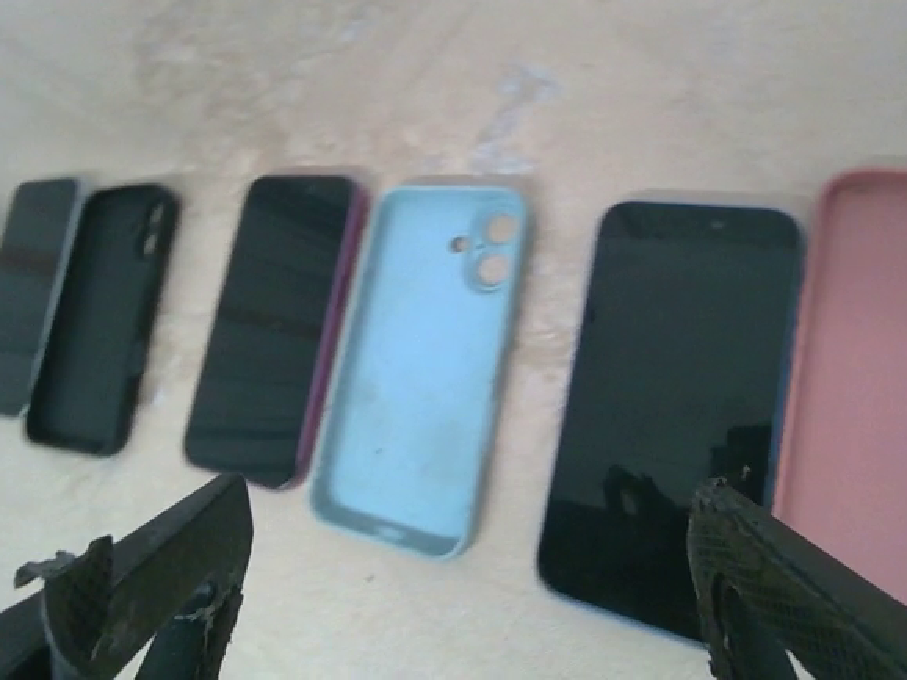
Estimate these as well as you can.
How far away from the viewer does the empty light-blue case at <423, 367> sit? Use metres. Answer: 0.260 m
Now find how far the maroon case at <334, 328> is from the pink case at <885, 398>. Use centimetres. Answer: 21.2 cm
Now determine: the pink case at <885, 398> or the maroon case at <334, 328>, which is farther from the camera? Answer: The maroon case
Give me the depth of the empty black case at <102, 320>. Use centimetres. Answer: 34.2 cm
